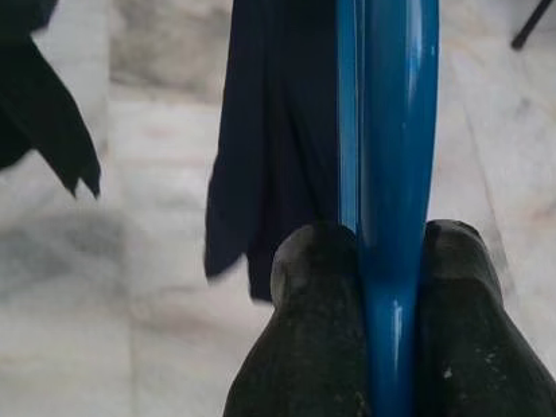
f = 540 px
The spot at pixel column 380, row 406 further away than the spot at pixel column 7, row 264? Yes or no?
No.
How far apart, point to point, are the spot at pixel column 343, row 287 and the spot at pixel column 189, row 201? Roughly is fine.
Around 820 millimeters.
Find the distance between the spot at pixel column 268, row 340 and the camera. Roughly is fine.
Around 66 millimeters.
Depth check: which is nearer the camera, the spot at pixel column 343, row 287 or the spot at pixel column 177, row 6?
The spot at pixel column 343, row 287.
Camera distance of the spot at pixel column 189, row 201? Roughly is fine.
Around 877 millimeters.
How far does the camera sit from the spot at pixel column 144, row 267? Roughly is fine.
Around 831 millimeters.
